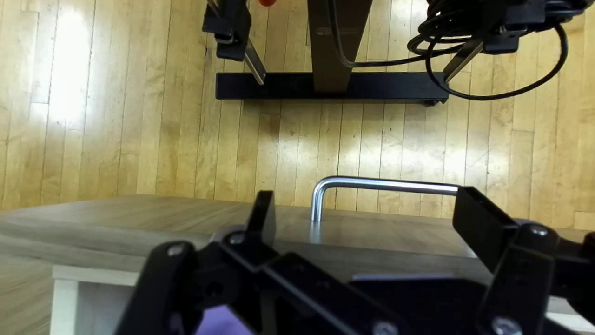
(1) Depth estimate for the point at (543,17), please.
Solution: About 20.9 centimeters from the camera.
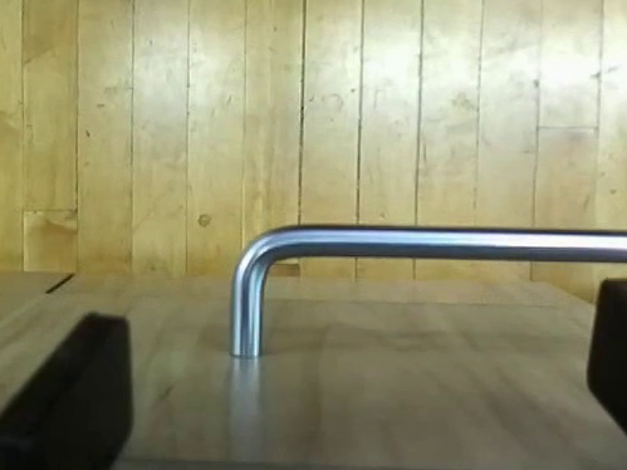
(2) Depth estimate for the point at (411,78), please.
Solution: About 91.4 centimeters from the camera.
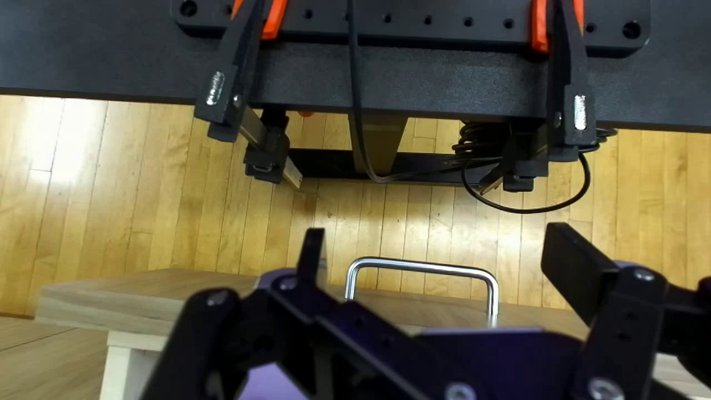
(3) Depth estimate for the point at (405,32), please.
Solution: About 25.2 centimeters from the camera.
